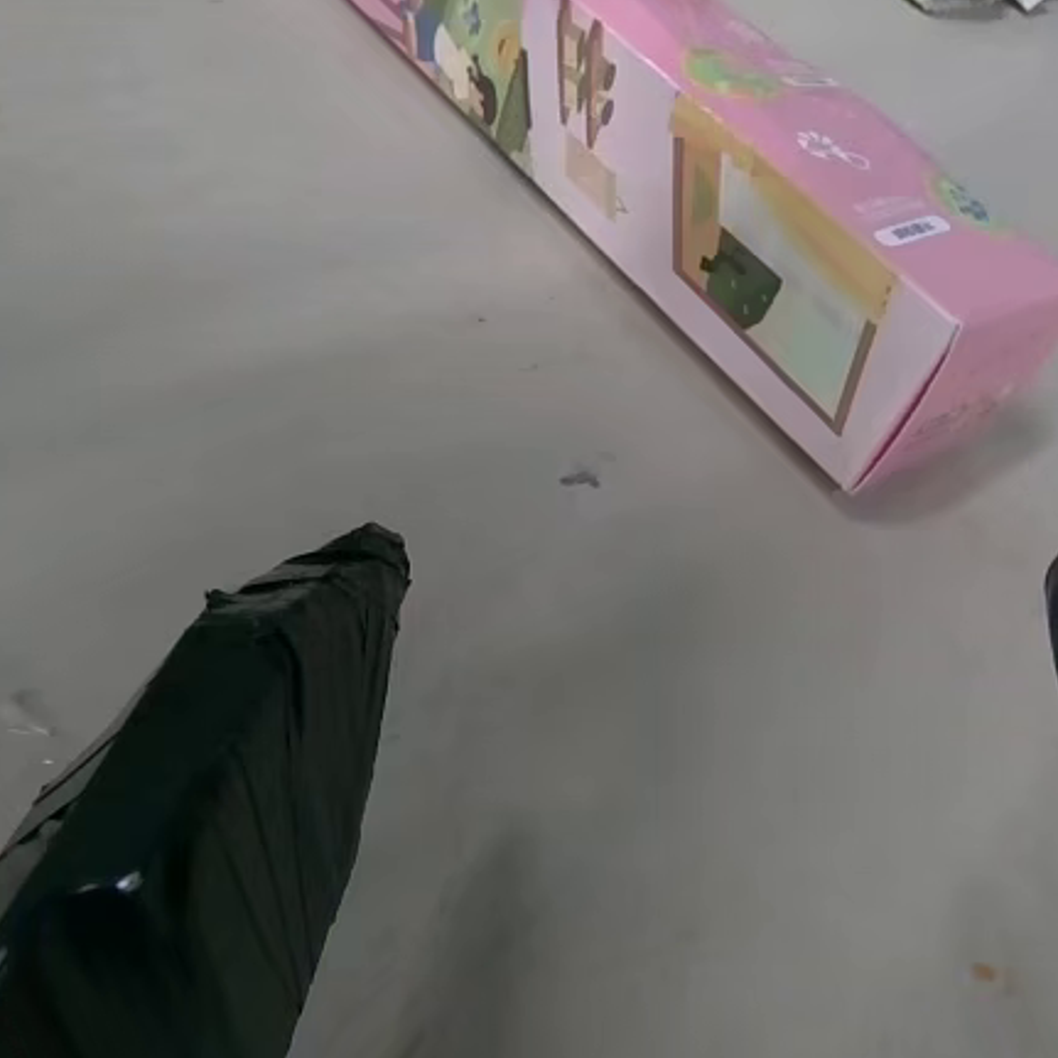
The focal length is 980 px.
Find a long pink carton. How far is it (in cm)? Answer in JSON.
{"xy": [862, 295], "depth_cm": 19.5}
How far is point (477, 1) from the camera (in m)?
0.258
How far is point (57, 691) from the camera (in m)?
0.143
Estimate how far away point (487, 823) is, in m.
0.147
